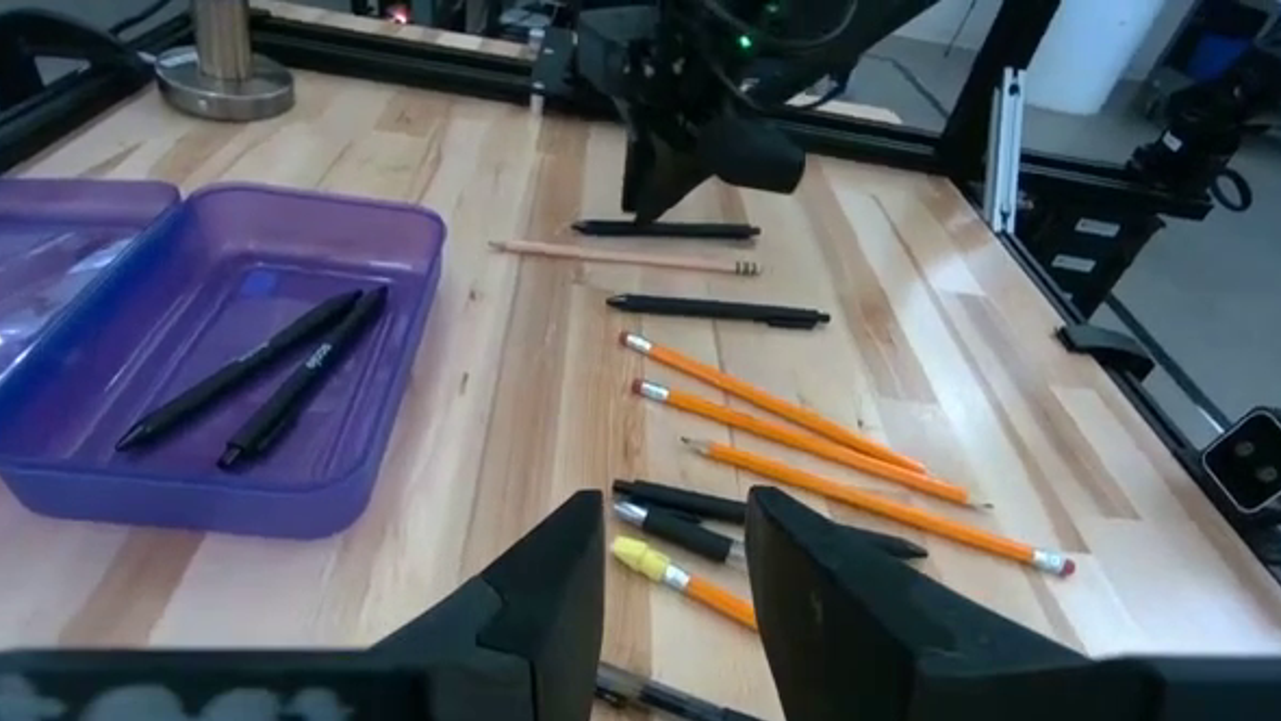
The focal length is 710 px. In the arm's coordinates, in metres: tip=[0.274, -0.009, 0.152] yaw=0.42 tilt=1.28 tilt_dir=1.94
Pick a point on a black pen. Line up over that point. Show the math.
Black pen: at (235, 372)
Where the gripper would land: below the image
Offset right in the image ≈ -0.167 m
Offset up in the image ≈ 0.186 m
Image right, in the arm's axes = (cos(yaw), sin(yaw)) = (cos(0.42), sin(0.42)) = (0.913, 0.408)
Image up, in the arm's axes = (-sin(yaw), cos(yaw)) = (-0.408, 0.913)
Move = offset right * image right + offset up * image up = -0.167 * (0.913, 0.408) + 0.186 * (-0.408, 0.913) = (-0.228, 0.102) m
Target = tip + move = (0.274, -0.009) + (-0.228, 0.102) = (0.046, 0.093) m
Length of the move = sqrt((-0.228)^2 + 0.102^2) = 0.250 m
Already lined up (within 0.02 m)? 0.250 >= 0.02, so no
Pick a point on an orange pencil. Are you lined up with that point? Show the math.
Orange pencil: at (1045, 561)
Where the gripper would land: below the image
Offset right in the image ≈ 0.213 m
Offset up in the image ≈ 0.137 m
Image right, in the arm's axes = (cos(yaw), sin(yaw)) = (cos(0.42), sin(0.42)) = (0.913, 0.408)
Image up, in the arm's axes = (-sin(yaw), cos(yaw)) = (-0.408, 0.913)
Move = offset right * image right + offset up * image up = 0.213 * (0.913, 0.408) + 0.137 * (-0.408, 0.913) = (0.139, 0.212) m
Target = tip + move = (0.274, -0.009) + (0.139, 0.212) = (0.413, 0.203) m
Length of the move = sqrt(0.139^2 + 0.212^2) = 0.254 m
Lined up (within 0.02 m)? 0.254 >= 0.02, so no
